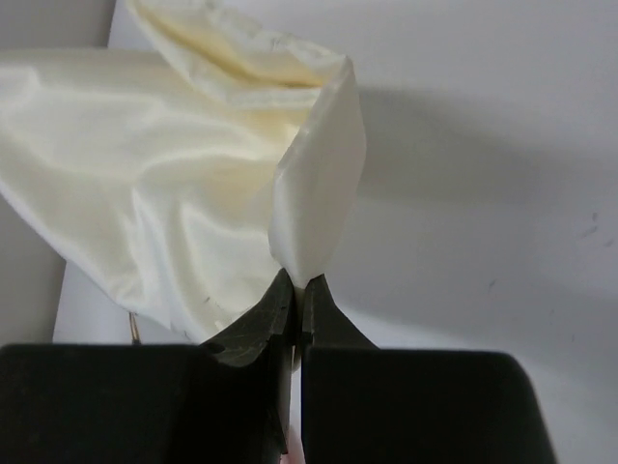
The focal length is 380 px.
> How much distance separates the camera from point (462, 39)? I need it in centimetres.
about 34.4 cm
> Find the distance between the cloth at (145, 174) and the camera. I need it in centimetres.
about 30.7 cm
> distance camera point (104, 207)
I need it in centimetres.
about 31.7 cm
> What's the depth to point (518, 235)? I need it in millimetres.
about 307 mm
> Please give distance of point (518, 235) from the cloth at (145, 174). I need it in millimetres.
about 308 mm
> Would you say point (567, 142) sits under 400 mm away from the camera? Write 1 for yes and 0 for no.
1
